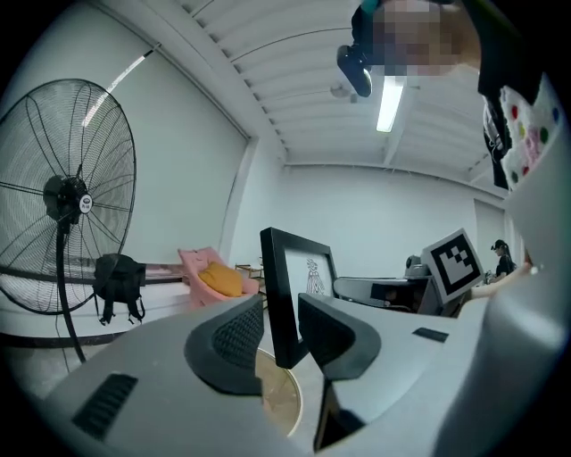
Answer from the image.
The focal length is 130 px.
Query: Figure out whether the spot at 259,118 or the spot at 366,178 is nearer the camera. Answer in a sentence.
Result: Weighing the spot at 366,178 against the spot at 259,118 for camera distance, the nearer is the spot at 259,118.
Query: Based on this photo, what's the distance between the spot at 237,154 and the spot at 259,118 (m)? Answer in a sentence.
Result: distance from the spot at 237,154 to the spot at 259,118 is roughly 0.62 m
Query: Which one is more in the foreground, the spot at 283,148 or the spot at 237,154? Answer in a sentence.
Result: Comparing the spot at 283,148 and the spot at 237,154, the smaller distance from the camera belongs to the spot at 237,154.
